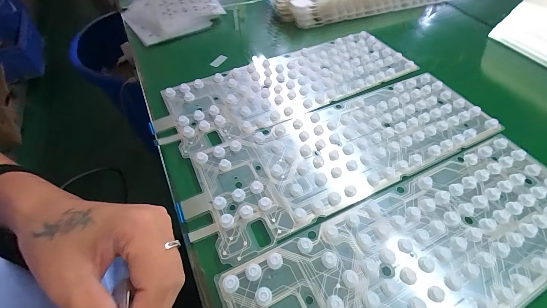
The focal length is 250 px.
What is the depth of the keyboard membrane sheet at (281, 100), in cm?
33.6
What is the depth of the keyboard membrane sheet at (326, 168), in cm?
27.4
